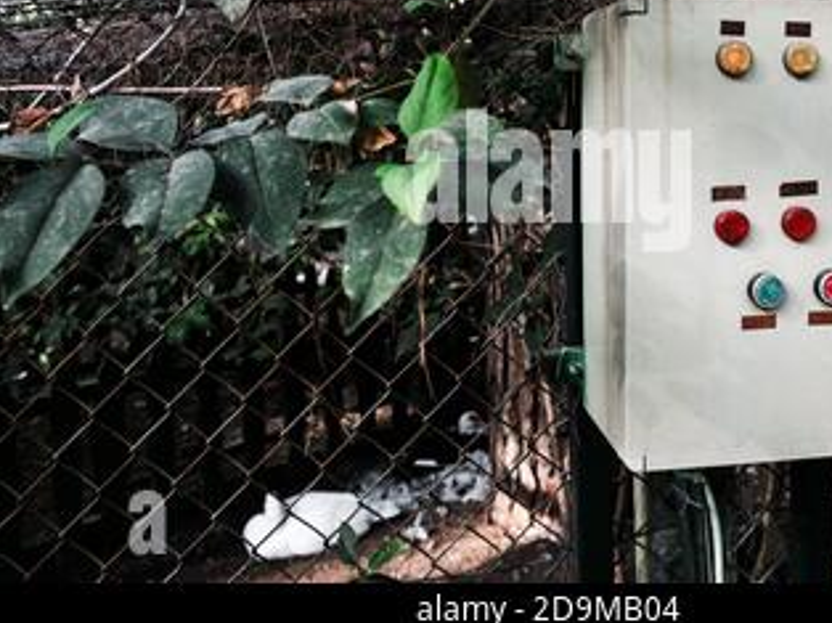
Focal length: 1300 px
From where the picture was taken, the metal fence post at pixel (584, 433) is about 132 centimeters away.
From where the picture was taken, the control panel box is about 113 centimeters away.
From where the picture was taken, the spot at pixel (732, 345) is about 113 centimeters away.
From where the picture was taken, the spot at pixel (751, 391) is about 114 centimeters away.
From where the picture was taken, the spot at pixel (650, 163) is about 110 centimeters away.
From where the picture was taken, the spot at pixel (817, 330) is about 115 centimeters away.
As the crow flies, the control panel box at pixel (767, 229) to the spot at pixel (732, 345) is 11 centimeters.
